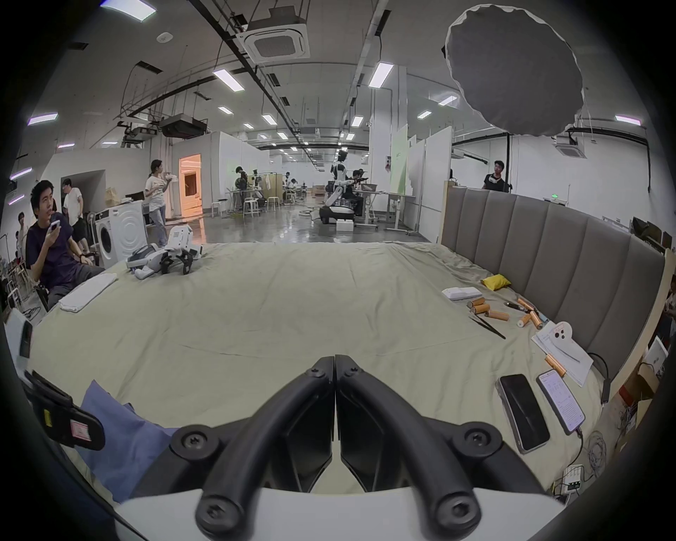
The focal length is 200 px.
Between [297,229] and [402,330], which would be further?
[297,229]

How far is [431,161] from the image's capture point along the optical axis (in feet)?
8.55

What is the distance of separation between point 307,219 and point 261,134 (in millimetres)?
4523

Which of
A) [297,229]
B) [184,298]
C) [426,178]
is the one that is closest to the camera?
[184,298]

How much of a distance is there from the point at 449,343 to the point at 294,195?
6581 mm

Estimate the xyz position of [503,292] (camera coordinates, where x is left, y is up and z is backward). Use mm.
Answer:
(-586, -75, -551)

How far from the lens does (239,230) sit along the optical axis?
3.61m

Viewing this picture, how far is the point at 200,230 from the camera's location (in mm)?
3740

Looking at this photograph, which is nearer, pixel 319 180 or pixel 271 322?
pixel 271 322

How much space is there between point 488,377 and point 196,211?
789.7cm

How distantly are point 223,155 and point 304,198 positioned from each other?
322.8 cm

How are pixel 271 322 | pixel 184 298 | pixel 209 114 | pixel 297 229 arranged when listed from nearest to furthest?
1. pixel 271 322
2. pixel 184 298
3. pixel 297 229
4. pixel 209 114

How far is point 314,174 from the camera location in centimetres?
625.7

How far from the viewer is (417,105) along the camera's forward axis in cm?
477.4

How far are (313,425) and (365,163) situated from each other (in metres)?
7.19

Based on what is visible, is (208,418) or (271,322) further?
(271,322)

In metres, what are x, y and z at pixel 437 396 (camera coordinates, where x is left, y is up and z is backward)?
(-0.160, -0.202, -0.257)

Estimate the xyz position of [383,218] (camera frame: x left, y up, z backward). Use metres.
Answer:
(-1.111, 1.293, -4.765)

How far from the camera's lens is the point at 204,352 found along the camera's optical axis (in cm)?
31.3

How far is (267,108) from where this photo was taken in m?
5.08

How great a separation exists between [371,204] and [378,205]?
2.488 ft

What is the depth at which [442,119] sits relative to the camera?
530.0 centimetres

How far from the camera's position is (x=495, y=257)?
65.4cm
